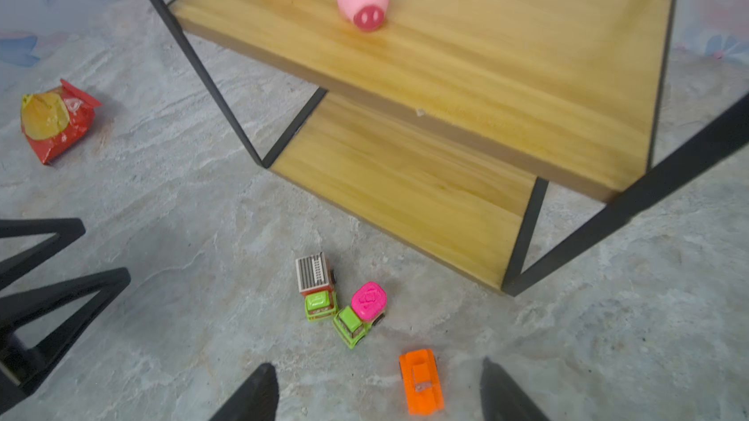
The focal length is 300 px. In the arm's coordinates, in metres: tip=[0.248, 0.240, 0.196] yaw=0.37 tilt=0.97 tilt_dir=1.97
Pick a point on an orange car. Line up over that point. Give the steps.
Orange car: pixel (421, 387)
Where the gripper would land: (384, 382)
Error right in the image ≈ 0.030 m
Error up in the image ≈ -0.004 m
Image right, in the arm's axes = (cos(yaw), sin(yaw)) = (cos(0.37), sin(0.37)) = (0.932, 0.362)
Image up, in the arm's axes = (-sin(yaw), cos(yaw)) = (-0.362, 0.932)
Move = error right × image right + error up × image up = 0.030 × (0.932, 0.362) + (-0.004) × (-0.362, 0.932) = (0.029, 0.007) m
New position = tip + move = (0.248, 0.240) + (0.029, 0.007) = (0.277, 0.247) m
Distance to move = √(0.029² + 0.007²) = 0.030 m
Lined up before moving (within 0.02 m)? 0.030 ≥ 0.02, so no
